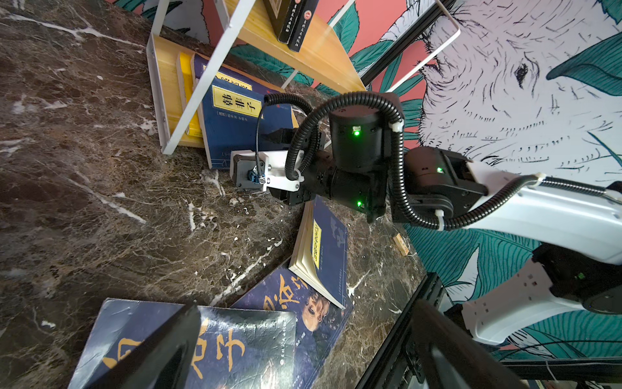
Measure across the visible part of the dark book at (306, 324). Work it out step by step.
Actual size ≈ 15.2 cm
Edges: (266, 276), (329, 353)
Apparent size = √((329 − 266)² + (353 − 276)²) = 99 px
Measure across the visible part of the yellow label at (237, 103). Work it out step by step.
Actual size ≈ 8.2 cm
Edges: (213, 95), (259, 111)
Apparent size = √((259 − 213)² + (111 − 95)²) = 49 px
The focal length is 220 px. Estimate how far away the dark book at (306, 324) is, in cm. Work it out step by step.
Distance = focal length × actual size / apparent size = 220 × 15.2 / 99 = 33.8 cm
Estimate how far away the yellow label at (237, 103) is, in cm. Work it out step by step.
Distance = focal length × actual size / apparent size = 220 × 8.2 / 49 = 36.8 cm
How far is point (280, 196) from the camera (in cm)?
31.6
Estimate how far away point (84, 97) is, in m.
0.284
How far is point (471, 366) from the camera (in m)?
0.063
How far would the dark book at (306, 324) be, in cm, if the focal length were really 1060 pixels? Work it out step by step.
Distance = focal length × actual size / apparent size = 1060 × 15.2 / 99 = 162.7 cm
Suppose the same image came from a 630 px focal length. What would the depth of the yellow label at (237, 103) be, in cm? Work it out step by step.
Distance = focal length × actual size / apparent size = 630 × 8.2 / 49 = 105.4 cm
